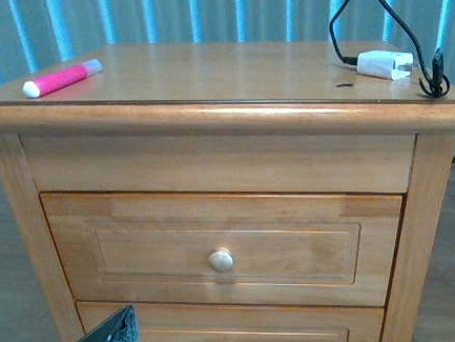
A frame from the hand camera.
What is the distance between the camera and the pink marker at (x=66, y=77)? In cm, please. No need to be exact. 43 cm
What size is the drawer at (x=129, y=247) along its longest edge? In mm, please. 367 mm
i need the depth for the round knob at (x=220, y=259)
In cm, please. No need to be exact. 44 cm
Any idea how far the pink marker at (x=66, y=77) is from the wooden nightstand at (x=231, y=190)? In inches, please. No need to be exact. 8 in
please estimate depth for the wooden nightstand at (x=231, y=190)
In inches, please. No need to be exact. 16 in
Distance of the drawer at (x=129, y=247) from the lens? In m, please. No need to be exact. 0.46 m
